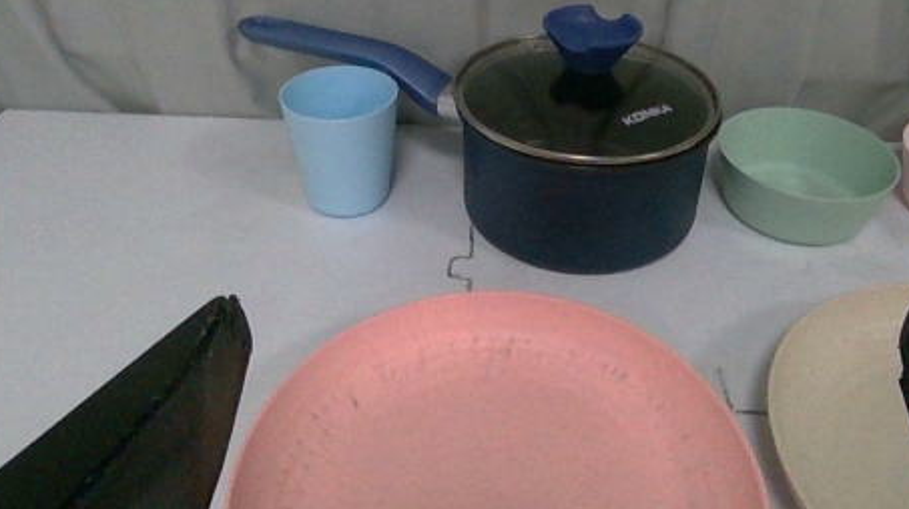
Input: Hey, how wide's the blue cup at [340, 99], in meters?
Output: Approx. 0.067 m
